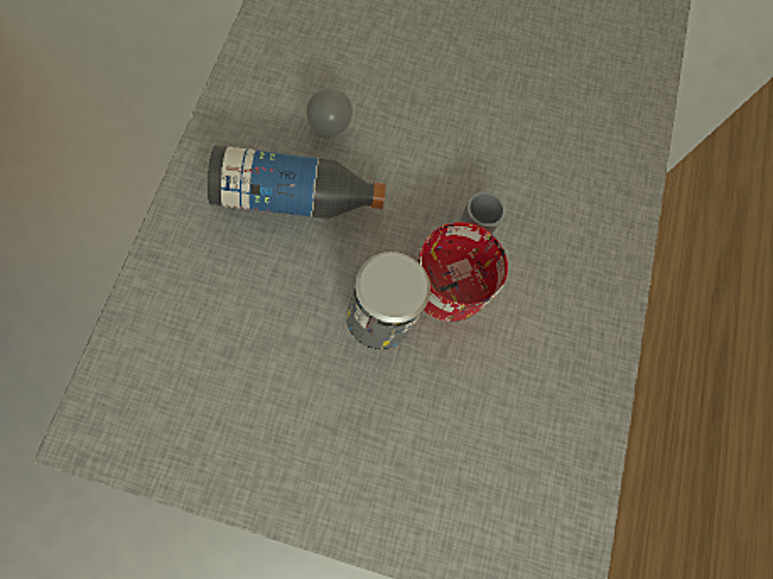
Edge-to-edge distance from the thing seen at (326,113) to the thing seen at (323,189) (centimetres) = 4.7
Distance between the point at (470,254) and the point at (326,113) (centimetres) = 23.6
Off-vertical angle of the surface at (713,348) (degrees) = 0
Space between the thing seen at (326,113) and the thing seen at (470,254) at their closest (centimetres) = 17.8
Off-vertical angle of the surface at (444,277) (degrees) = 90
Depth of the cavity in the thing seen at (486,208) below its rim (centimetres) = 4.3
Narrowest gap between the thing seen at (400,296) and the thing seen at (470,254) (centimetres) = 1.1
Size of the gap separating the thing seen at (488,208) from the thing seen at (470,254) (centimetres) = 1.2
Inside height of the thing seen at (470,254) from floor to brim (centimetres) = 6.3
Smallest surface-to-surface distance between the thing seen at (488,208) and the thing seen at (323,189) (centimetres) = 9.5
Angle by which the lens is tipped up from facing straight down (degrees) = 22
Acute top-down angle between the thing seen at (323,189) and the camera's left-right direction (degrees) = 4
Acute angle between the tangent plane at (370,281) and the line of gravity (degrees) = 89
